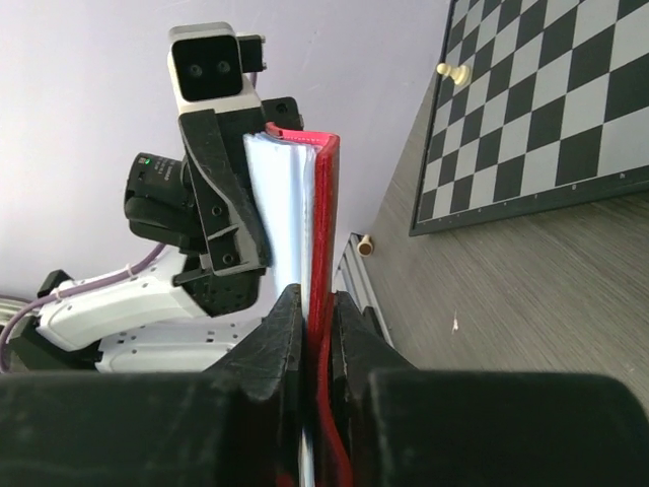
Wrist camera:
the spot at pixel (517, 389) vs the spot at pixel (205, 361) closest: the spot at pixel (517, 389)
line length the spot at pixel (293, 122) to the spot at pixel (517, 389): 258 mm
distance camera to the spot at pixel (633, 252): 256 mm
